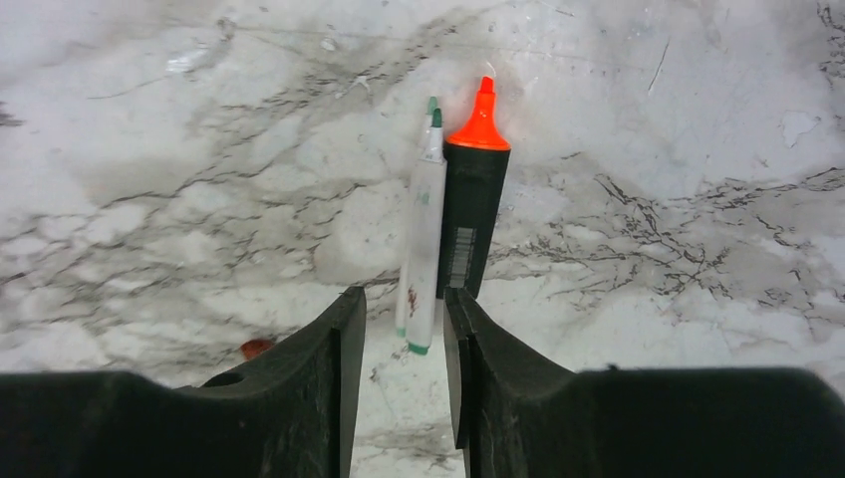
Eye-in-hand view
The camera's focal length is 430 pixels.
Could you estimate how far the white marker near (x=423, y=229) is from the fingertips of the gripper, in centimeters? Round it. ~5 centimeters
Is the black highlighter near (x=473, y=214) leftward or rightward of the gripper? right
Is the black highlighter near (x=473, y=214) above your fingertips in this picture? yes
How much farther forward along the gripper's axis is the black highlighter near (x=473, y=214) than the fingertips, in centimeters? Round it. ~5 centimeters
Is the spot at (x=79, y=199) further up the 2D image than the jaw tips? yes
